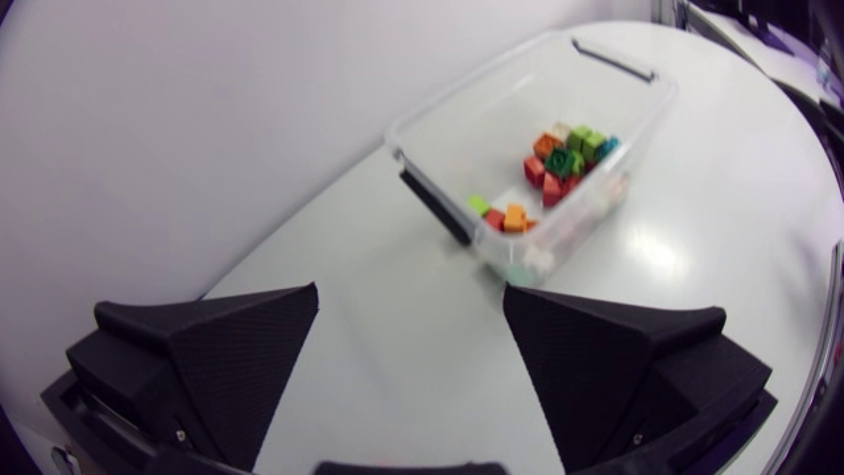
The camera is 340 mm above the tabletop.
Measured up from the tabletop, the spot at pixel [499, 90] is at 147 mm.
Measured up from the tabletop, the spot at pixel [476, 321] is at 0 mm.
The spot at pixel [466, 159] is 92 mm above the tabletop.
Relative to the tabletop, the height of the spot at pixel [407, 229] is 0 mm.
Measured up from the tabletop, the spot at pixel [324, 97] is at 147 mm.
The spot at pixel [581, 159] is 34 mm above the tabletop.
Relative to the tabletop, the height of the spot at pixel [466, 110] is 148 mm.
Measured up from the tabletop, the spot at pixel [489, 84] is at 161 mm.
